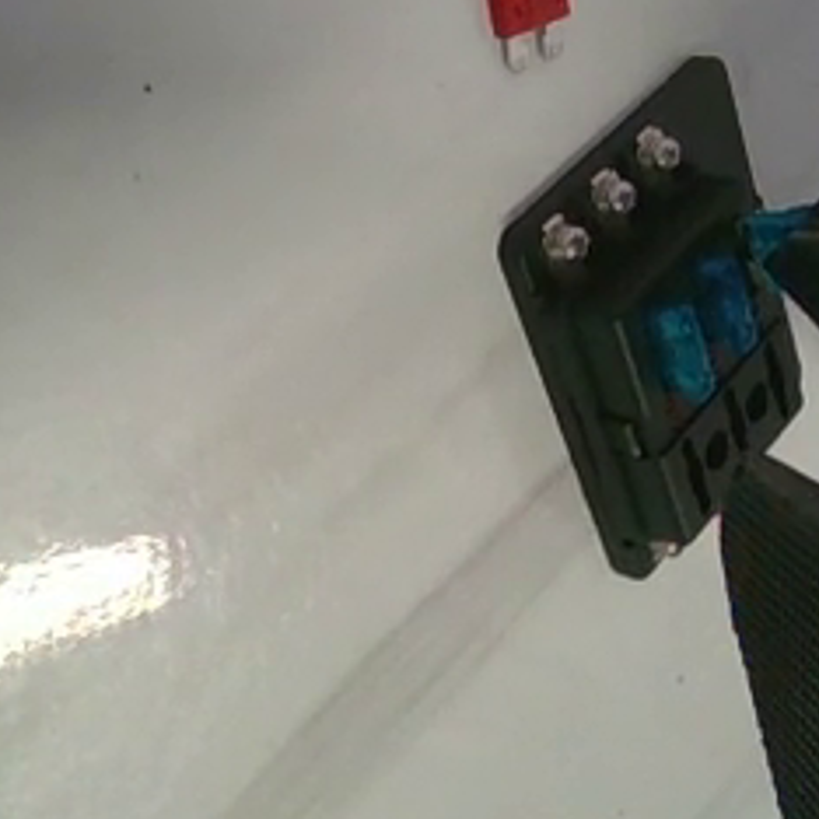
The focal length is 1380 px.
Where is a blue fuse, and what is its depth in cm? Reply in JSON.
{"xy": [677, 344], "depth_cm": 24.4}
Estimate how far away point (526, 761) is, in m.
0.273
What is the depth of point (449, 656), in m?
0.253
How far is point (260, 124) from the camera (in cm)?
20.6
